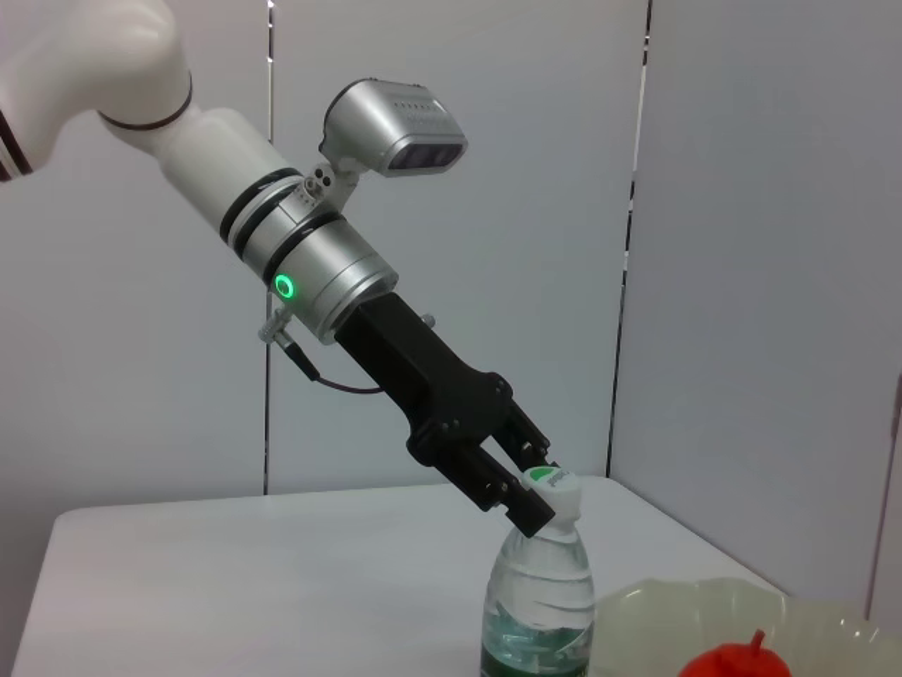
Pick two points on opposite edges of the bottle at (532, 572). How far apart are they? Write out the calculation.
Actual span ≈ 5.3 cm
Opposite edges: (492, 570), (589, 575)
Span in the image = √((589 - 492)² + (575 - 570)²) = 97 px
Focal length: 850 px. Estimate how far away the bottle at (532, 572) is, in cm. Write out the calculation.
Depth = focal length × actual span / span in the image = 850 × 5.3 / 97 = 46.4 cm
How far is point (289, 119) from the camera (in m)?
0.844
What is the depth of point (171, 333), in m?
0.851
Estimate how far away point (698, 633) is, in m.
0.603
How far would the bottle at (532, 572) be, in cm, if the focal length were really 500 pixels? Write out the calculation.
Depth = focal length × actual span / span in the image = 500 × 5.3 / 97 = 27.3 cm
